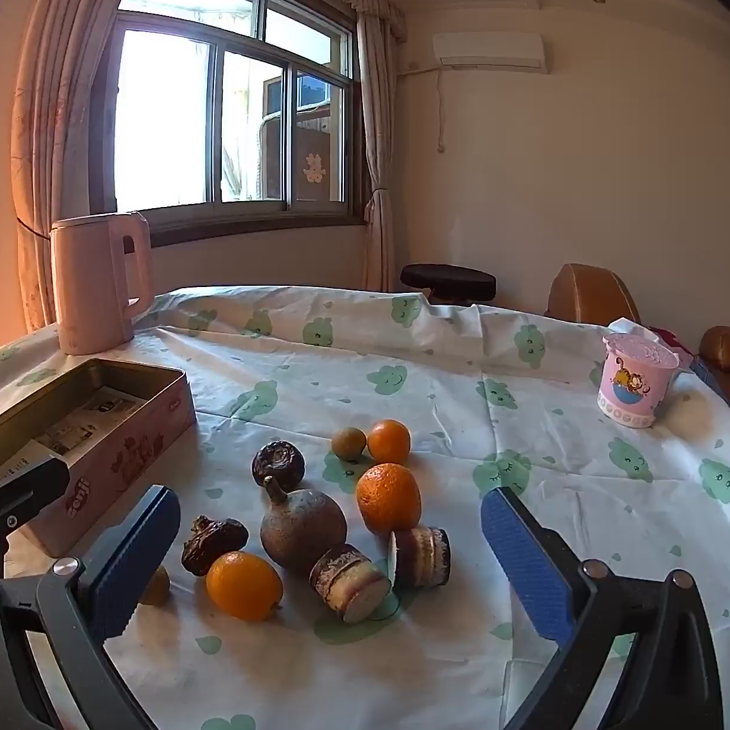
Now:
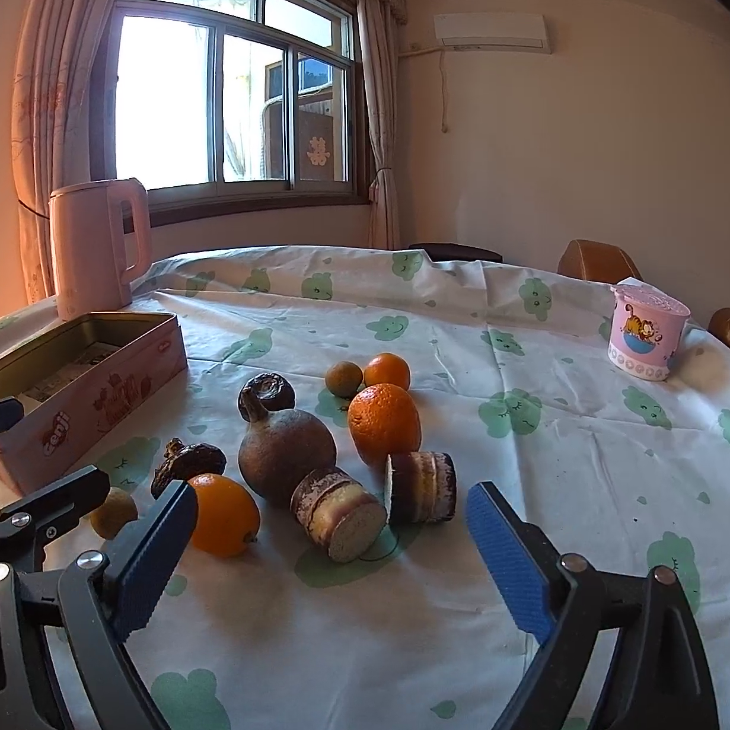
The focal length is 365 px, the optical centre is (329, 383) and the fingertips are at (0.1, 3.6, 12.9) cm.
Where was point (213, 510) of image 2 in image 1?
[243, 583]
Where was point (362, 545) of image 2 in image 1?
[370, 609]
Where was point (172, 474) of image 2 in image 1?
[202, 552]
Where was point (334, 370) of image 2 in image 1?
[340, 437]
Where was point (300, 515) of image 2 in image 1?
[318, 587]
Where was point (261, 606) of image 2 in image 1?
[287, 662]
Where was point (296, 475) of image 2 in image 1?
[314, 554]
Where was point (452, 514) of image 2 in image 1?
[446, 581]
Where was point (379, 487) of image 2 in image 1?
[383, 553]
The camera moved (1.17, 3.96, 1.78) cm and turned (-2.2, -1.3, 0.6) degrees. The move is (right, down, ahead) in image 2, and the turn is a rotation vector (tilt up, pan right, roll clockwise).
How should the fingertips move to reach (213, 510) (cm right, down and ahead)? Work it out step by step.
Same point in image 1: (243, 583)
Lens distortion: too large to triangulate
Depth by eye ≈ 13.8 cm
Right of the camera ≈ -4.7 cm
Down from the camera ≈ 5.2 cm
From the fingertips = (right, down, depth) - fingertips = (-4.7, 5.2, 13.8) - (0.1, 3.6, 12.9) = (-4.8, 1.6, 0.9) cm
Would closing now pinch that exact spot? maybe
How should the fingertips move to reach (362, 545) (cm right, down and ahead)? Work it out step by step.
Same point in image 1: (370, 609)
Lens distortion: too large to triangulate
Depth by eye ≈ 14.4 cm
Right of the camera ≈ 1.4 cm
Down from the camera ≈ 6.9 cm
From the fingertips = (right, down, depth) - fingertips = (1.4, 6.9, 14.4) - (0.1, 3.6, 12.9) = (1.3, 3.3, 1.5) cm
Would closing now pinch that exact spot? no
